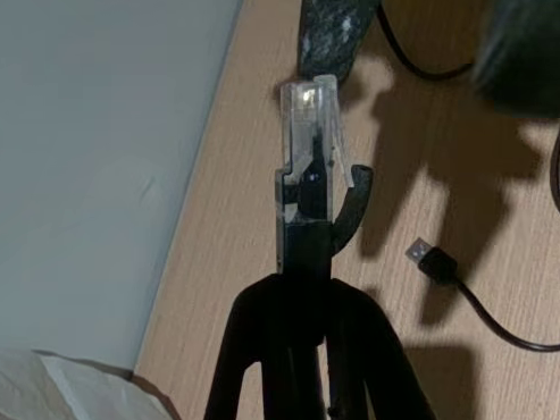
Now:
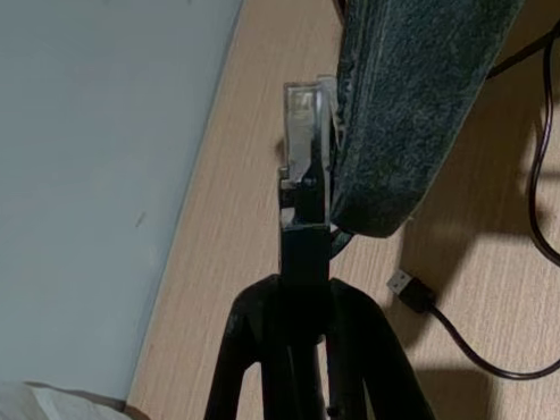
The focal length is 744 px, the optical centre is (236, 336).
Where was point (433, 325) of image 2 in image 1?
[453, 295]
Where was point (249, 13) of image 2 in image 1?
out of view
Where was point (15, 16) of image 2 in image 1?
out of view
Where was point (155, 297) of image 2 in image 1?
[162, 265]
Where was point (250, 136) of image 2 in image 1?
[262, 100]
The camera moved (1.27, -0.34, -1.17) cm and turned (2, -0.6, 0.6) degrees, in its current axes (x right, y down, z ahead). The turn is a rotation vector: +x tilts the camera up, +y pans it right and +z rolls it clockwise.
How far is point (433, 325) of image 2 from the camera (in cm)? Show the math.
Match in image 1: (453, 295)
Lens distortion: small
Without the rotation = (453, 295) rotated by (-2, 0.6, -0.6) degrees = (461, 319)
Parallax in x = 461 − 433 = 28 px
Pixels from centre = 461 − 236 = 225 px
Depth = (focal length × move right − pixels from centre × move ahead) ÷ parallax = (744 × 1.27 − 225 × (-1.17)) ÷ 28 = (944.88 − (-263.25)) ÷ 28 = 1208.13 ÷ 28 = 43.1 cm
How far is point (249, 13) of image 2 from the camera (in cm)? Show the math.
Match in image 1: out of view, so can't triangulate
Depth ≈ 60.1 cm
